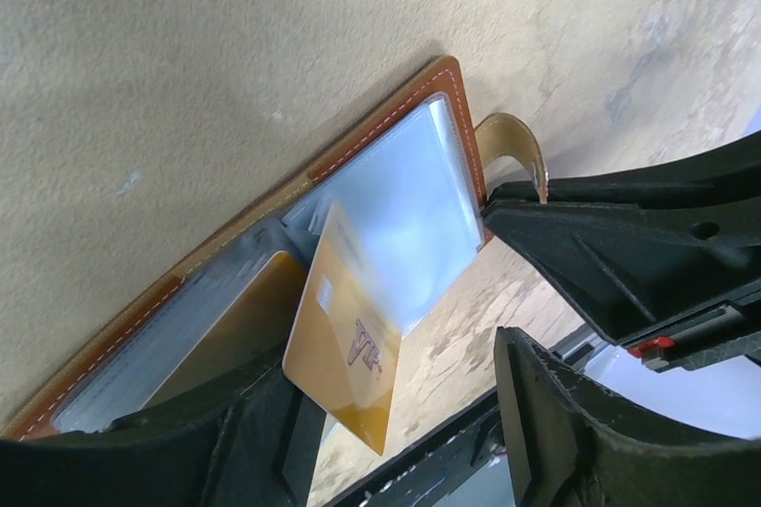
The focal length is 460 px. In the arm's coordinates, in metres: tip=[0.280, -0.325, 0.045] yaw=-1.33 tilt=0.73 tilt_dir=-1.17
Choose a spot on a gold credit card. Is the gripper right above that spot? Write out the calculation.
Gold credit card: pixel (341, 358)
Going straight down, the gripper lands at: (373, 295)
Error right in the picture ≈ -0.025 m
Error up in the picture ≈ 0.007 m, after correcting for the viewing angle (in raw pixels, the point is below the landing spot)
Picture right, in the arm's axes = (cos(yaw), sin(yaw)) = (cos(-1.33), sin(-1.33)) = (0.238, -0.971)
Picture up, in the arm's axes = (-sin(yaw), cos(yaw)) = (0.971, 0.238)
Move = error right × picture right + error up × picture up = -0.025 × (0.238, -0.971) + 0.007 × (0.971, 0.238) = (0.001, 0.026) m
Target = tip + move = (0.280, -0.325) + (0.001, 0.026) = (0.281, -0.299) m
Distance to move = √(0.001² + 0.026²) = 0.026 m
Lined up (within 0.02 m)? 0.026 ≥ 0.02, so no
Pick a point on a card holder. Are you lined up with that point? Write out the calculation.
Card holder: pixel (438, 79)
Going straight down, the gripper lands at: (373, 295)
Error right in the picture ≈ 0.038 m
Error up in the picture ≈ 0.064 m
Picture right, in the arm's axes = (cos(yaw), sin(yaw)) = (cos(-1.33), sin(-1.33)) = (0.238, -0.971)
Picture up, in the arm's axes = (-sin(yaw), cos(yaw)) = (0.971, 0.238)
Move = error right × picture right + error up × picture up = 0.038 × (0.238, -0.971) + 0.064 × (0.971, 0.238) = (0.071, -0.022) m
Target = tip + move = (0.280, -0.325) + (0.071, -0.022) = (0.351, -0.347) m
Distance to move = √(0.071² + (-0.022)²) = 0.074 m
Lined up (within 0.02 m)? 0.074 ≥ 0.02, so no
